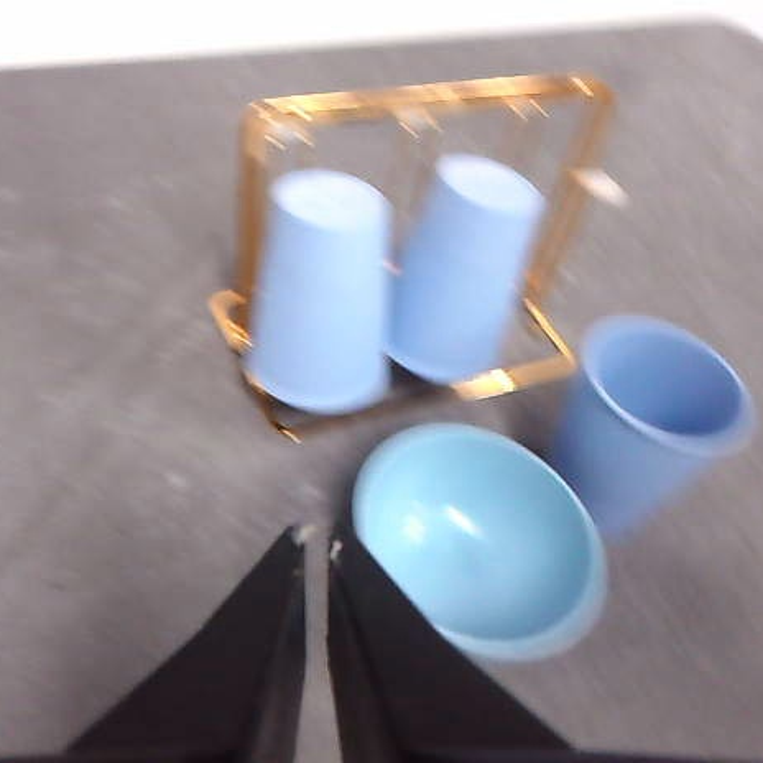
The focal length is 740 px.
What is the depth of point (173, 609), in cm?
37.9
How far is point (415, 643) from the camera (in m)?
0.084
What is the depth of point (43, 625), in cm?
36.6
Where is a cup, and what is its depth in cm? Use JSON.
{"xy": [321, 295], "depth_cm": 38.4}
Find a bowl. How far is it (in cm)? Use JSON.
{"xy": [480, 533], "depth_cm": 41.5}
